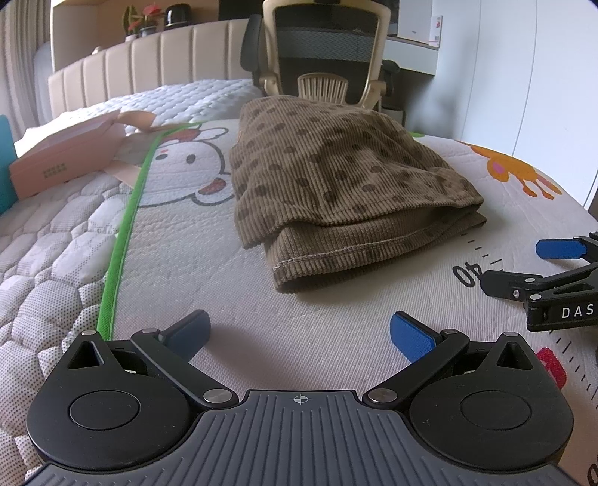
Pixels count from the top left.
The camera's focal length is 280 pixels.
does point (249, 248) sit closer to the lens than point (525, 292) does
no
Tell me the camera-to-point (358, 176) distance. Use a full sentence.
From where the picture was taken, point (358, 176) is about 23.1 centimetres away.
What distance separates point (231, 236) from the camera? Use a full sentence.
In this image, the depth of point (231, 236) is roughly 23.4 centimetres.
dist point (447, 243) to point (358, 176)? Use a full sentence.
In the real scene, point (447, 243) and point (358, 176) are separated by 9.9 centimetres, point to point.
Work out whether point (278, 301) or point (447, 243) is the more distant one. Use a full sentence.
Seen from the camera, of point (278, 301) and point (447, 243) the further one is point (447, 243).
